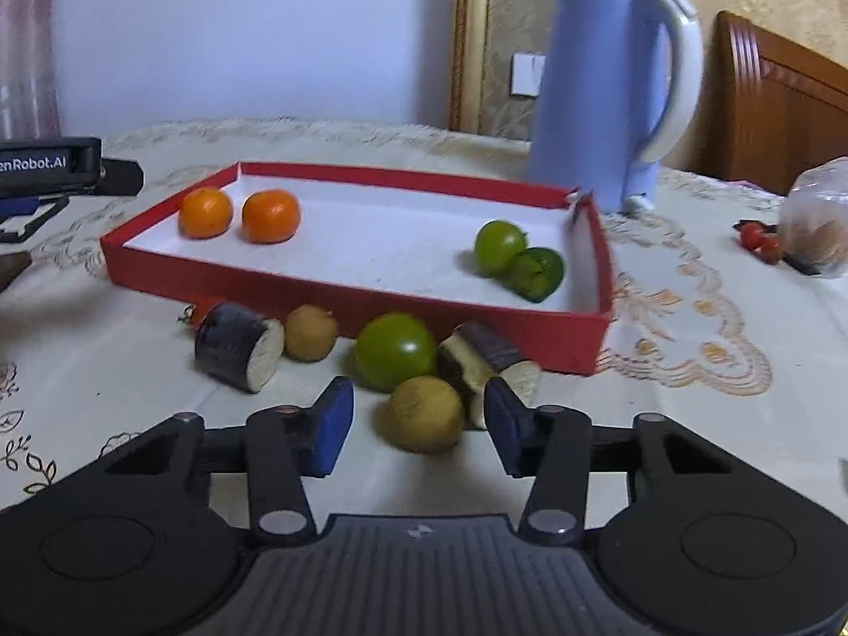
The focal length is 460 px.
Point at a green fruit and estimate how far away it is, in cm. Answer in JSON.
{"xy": [394, 349], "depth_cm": 19.2}
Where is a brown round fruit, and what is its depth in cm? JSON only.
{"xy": [309, 327], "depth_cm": 21.0}
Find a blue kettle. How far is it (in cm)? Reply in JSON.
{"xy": [612, 111], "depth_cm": 39.1}
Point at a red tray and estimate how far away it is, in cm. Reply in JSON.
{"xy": [380, 241], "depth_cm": 33.7}
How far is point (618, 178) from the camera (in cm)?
41.6
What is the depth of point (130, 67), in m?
1.01
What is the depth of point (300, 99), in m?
1.05
